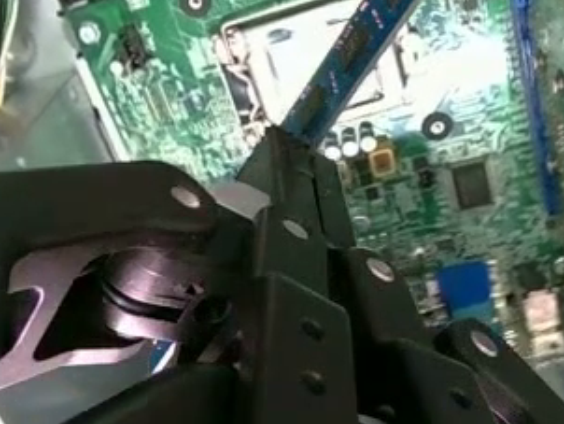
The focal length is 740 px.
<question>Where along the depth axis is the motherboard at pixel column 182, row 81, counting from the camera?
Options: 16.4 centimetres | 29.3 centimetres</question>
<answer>29.3 centimetres</answer>
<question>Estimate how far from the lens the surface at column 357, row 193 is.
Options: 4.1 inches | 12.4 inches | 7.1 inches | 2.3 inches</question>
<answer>12.4 inches</answer>
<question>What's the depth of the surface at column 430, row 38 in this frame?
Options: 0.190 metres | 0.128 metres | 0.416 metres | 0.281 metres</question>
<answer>0.281 metres</answer>
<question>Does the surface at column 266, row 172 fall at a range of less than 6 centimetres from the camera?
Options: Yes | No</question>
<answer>No</answer>
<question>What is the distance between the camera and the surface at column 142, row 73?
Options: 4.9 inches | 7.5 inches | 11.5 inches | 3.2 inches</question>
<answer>11.5 inches</answer>
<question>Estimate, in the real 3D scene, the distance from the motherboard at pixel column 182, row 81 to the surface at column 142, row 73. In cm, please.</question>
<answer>1.6 centimetres</answer>
